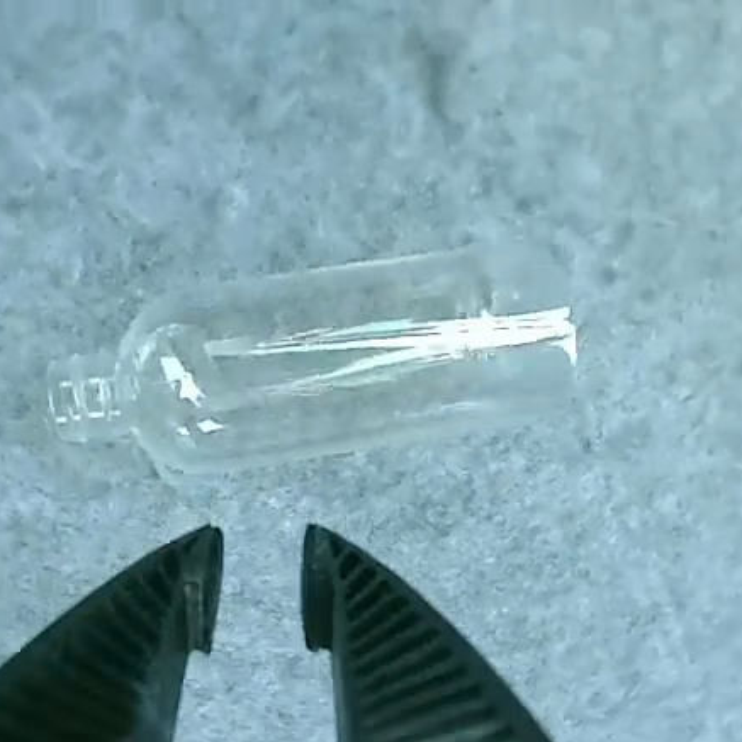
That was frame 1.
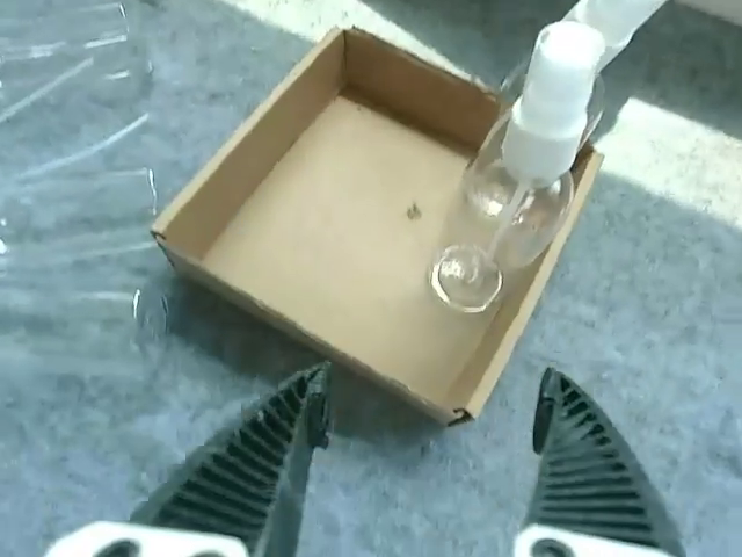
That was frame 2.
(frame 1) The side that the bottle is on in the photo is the left.
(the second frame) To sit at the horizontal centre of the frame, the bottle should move left.
